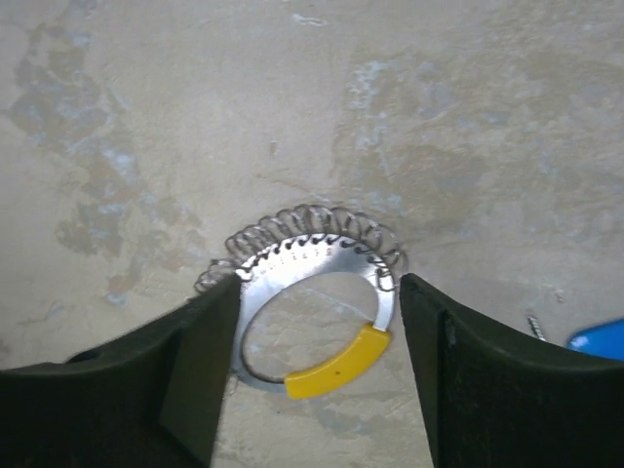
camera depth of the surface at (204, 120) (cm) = 21.1
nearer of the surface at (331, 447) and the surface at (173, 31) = surface at (173, 31)
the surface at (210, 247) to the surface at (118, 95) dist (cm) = 10.4
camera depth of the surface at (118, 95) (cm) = 22.3
